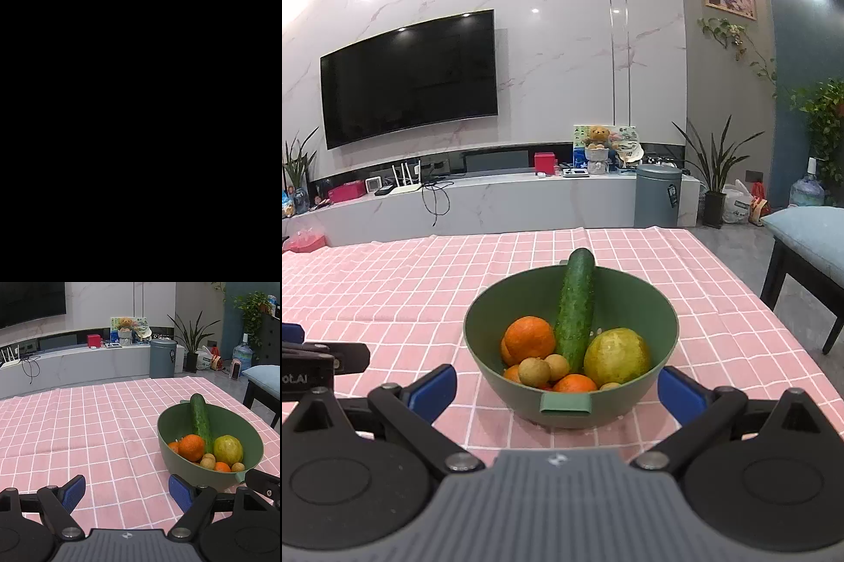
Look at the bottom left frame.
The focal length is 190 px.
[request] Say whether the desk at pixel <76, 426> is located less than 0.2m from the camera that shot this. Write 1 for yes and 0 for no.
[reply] 0
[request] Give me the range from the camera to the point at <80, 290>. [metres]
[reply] 1.45m
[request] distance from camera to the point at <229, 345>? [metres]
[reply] 2.34m
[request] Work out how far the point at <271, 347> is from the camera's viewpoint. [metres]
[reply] 2.22m
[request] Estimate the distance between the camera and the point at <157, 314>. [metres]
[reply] 1.86m
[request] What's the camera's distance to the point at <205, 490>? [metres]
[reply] 0.09m
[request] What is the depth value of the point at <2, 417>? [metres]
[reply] 0.47m
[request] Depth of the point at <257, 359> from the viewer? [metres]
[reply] 2.26m
